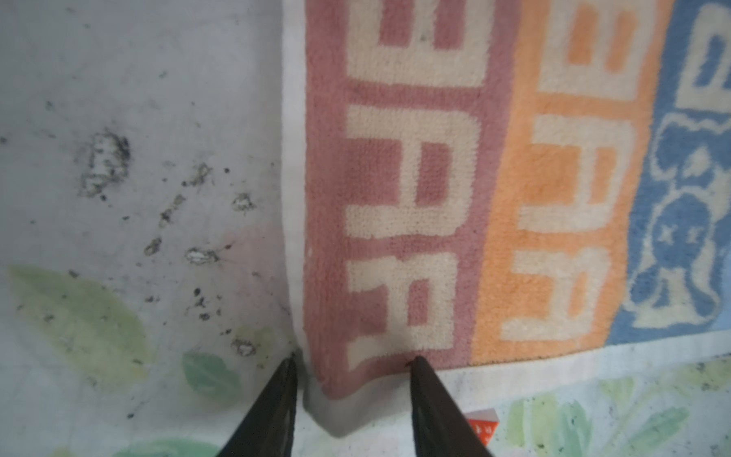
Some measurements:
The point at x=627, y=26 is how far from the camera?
The camera is 8.3 centimetres from the point at x=627, y=26.
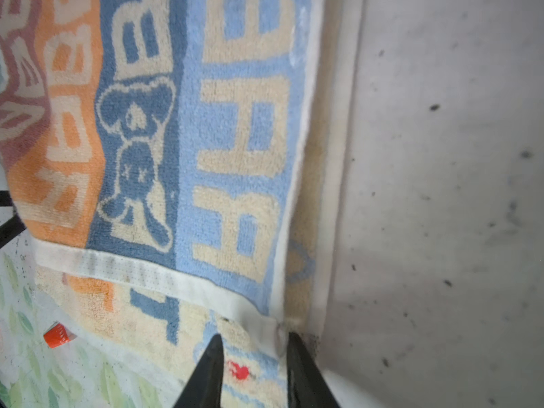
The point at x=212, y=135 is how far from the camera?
The camera is 9.6 centimetres from the point at x=212, y=135.
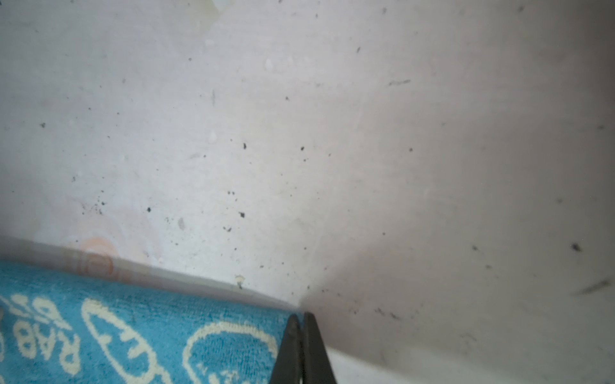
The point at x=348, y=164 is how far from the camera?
The camera is 8.9 centimetres from the point at x=348, y=164.
